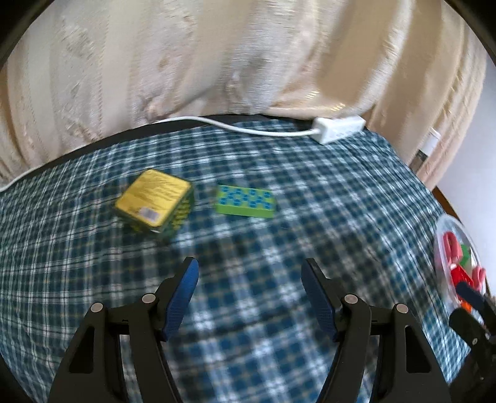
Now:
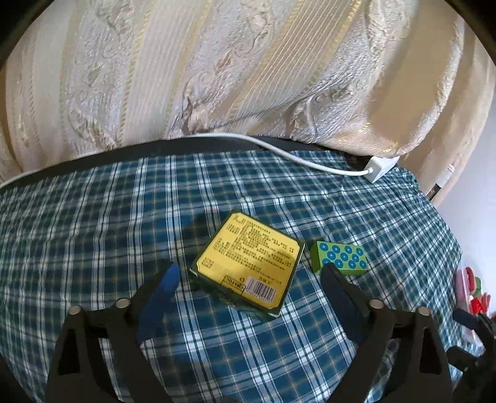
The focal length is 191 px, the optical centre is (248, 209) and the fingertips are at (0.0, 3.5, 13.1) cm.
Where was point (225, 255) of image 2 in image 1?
[133, 195]
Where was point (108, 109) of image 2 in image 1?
[89, 113]
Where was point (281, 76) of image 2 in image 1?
[204, 62]
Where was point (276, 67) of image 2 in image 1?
[201, 56]
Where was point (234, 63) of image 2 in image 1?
[172, 61]
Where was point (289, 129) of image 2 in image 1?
[229, 104]
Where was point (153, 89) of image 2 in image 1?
[117, 93]
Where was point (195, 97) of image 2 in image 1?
[147, 93]
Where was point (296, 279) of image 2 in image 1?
[197, 215]
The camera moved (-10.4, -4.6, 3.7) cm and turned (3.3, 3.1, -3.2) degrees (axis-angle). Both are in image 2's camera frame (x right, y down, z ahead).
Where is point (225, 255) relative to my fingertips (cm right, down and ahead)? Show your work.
In image 1: (133, 195)
Lens distortion: too large to triangulate
Depth by eye ≈ 12.4 cm
Right of the camera = (x - centre x) * depth / focal length = (225 - 248) * 12.4 / 191 = -1.5 cm
Down from the camera = (y - centre y) * depth / focal length = (255 - 209) * 12.4 / 191 = 3.0 cm
From the fingertips = (right, down, depth) - fingertips = (-1.5, 3.0, 12.4) - (0.0, 3.5, 13.1) = (-1.5, -0.5, -0.7) cm
Would closing now pinch that exact spot? yes
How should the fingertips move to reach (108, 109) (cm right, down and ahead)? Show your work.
In image 1: (89, 113)
Lens distortion: too large to triangulate
Depth by eye ≈ 17.5 cm
Right of the camera ≈ -18.5 cm
Down from the camera ≈ -13.2 cm
From the fingertips = (right, down, depth) - fingertips = (-18.5, -13.2, 17.5) - (0.0, 3.5, 13.1) = (-18.5, -16.7, 4.4) cm
Would closing now pinch that exact spot? no
